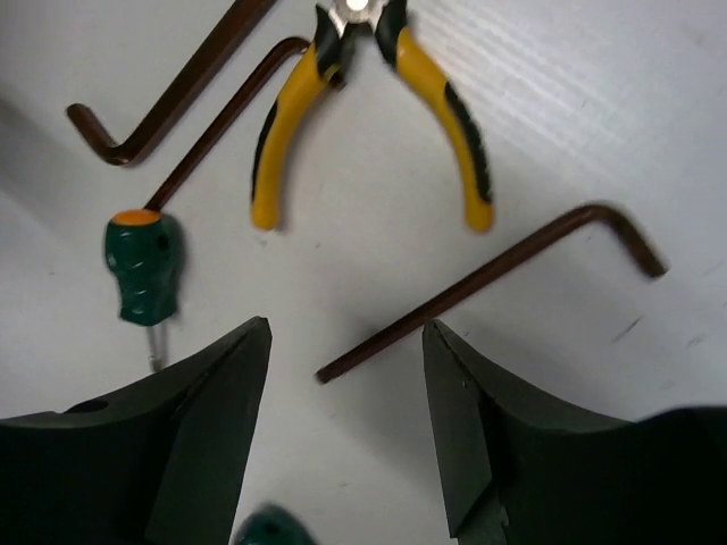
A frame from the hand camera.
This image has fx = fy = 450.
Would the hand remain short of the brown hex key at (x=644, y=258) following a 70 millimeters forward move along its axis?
No.

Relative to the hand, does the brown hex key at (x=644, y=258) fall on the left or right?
right

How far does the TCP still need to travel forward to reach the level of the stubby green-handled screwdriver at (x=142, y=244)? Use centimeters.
6.9

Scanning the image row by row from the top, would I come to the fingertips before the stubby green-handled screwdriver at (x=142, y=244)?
No.

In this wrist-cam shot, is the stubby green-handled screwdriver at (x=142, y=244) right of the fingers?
No.

